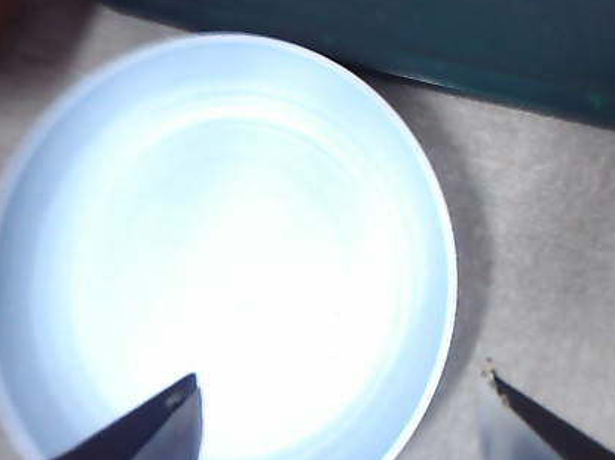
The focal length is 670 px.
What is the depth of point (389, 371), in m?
0.262
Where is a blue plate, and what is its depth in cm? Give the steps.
Position in the image: (217, 281)
Edges: (9, 168), (430, 401)
Size in the image = √((430 - 9)² + (401 - 168)²) = 481 px
True size ≈ 19.7 cm
Distance from the camera = focal length · true size / size in the image = 670 · 19.7 / 481 = 27.4 cm
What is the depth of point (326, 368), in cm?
26.9
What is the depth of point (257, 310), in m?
0.276
